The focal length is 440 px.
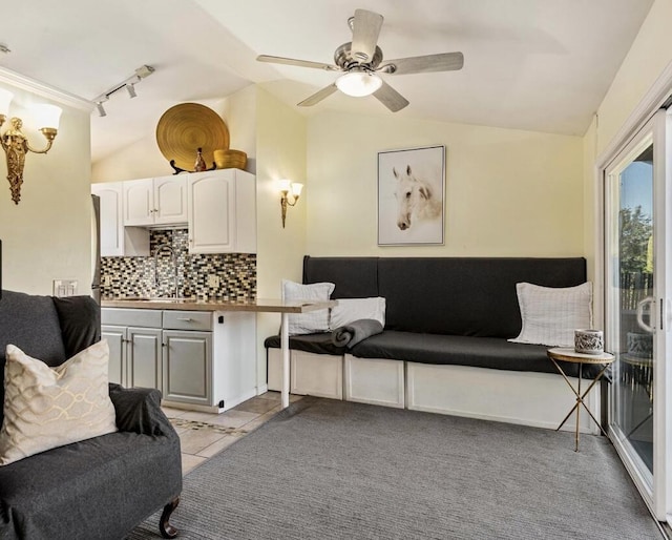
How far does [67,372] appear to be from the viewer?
180 centimetres

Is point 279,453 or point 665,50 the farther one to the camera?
point 279,453

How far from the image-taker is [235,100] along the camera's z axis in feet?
13.7

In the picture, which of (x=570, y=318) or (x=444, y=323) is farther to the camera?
(x=444, y=323)

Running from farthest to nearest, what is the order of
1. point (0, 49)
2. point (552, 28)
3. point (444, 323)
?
1. point (444, 323)
2. point (0, 49)
3. point (552, 28)

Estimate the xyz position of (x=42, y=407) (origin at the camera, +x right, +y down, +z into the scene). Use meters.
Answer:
(-1.12, 0.52, 1.69)

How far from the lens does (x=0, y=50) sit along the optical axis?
9.02 ft

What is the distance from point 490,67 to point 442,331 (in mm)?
2315

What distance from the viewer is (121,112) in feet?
13.4

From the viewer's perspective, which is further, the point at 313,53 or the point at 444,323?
the point at 444,323

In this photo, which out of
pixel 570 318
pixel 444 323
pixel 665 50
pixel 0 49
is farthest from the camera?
pixel 444 323

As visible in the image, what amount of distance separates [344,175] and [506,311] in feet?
6.96

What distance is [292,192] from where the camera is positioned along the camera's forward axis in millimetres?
4500

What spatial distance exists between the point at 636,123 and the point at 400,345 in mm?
2173

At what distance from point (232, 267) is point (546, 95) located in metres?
2.95

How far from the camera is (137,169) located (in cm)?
471

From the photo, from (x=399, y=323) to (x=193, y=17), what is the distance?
3047 millimetres

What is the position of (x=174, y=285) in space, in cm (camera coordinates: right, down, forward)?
(-166, 16, 456)

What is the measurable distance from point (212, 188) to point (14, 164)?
1.78 m

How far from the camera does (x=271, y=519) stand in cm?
203

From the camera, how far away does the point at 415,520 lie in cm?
203

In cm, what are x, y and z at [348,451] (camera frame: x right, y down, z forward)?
(8, 115, 281)

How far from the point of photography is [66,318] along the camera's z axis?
2.21m
